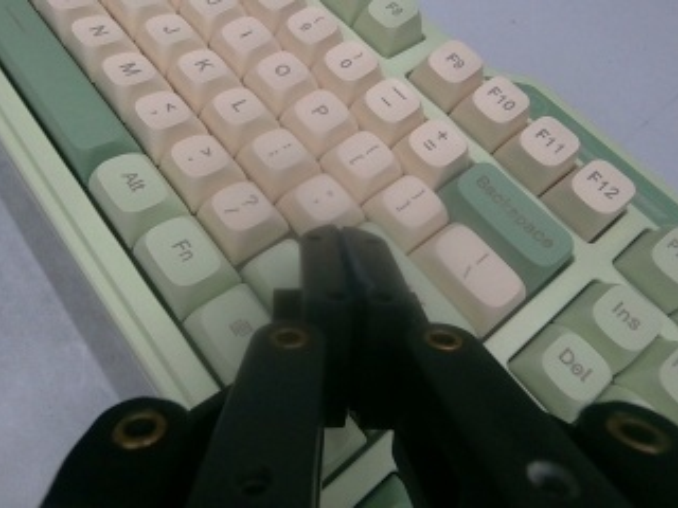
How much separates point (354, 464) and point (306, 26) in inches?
5.02

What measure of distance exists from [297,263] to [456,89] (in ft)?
0.27

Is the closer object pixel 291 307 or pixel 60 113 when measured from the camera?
pixel 291 307

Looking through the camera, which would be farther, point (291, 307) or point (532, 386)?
point (532, 386)

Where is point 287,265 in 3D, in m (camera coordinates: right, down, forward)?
(-0.012, 0.003, 0.102)

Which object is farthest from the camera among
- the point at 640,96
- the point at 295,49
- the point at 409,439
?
the point at 640,96

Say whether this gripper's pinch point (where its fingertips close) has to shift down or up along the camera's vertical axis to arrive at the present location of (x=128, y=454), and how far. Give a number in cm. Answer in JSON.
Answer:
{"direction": "down", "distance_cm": 1.8}

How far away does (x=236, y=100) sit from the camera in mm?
130

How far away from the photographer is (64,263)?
4.96 inches

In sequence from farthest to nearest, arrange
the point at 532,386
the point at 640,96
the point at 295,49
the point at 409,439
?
1. the point at 640,96
2. the point at 295,49
3. the point at 532,386
4. the point at 409,439

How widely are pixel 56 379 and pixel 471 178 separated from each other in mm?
121

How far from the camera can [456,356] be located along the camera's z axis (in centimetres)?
7.0

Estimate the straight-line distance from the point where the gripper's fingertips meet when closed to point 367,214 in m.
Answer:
0.02

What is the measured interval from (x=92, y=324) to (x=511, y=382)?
0.11 m

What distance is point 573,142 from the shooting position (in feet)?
0.45

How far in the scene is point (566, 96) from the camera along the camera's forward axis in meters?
0.22

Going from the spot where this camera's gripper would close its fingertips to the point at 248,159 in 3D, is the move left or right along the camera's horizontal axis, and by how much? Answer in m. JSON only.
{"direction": "left", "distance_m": 0.024}

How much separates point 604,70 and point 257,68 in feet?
0.60

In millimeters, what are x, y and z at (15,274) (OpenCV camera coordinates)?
(-91, 6, 121)

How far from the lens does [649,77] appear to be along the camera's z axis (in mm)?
237

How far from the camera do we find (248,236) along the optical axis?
0.363 ft

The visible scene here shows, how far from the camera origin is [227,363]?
9.4 centimetres

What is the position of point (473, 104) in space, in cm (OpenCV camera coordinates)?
(4.0, -4.5, 14.2)

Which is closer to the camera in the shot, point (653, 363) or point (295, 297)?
point (295, 297)

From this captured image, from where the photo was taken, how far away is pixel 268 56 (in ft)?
0.47

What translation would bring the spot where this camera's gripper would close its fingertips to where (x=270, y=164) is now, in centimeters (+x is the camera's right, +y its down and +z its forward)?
(-1.8, -3.0, 0.9)

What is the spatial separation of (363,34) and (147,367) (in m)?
0.13
